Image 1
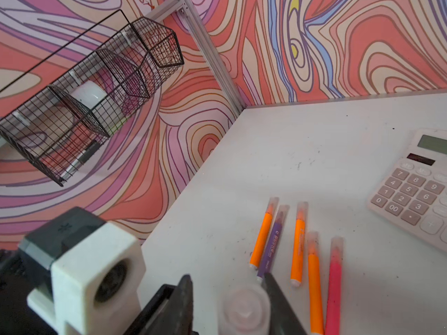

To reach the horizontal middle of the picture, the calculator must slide left.
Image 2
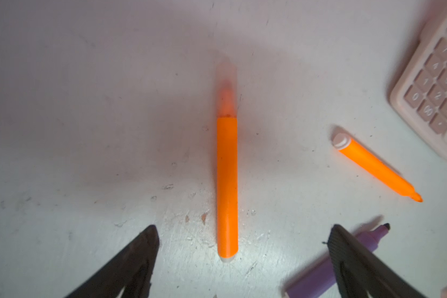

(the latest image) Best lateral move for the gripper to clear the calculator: left.
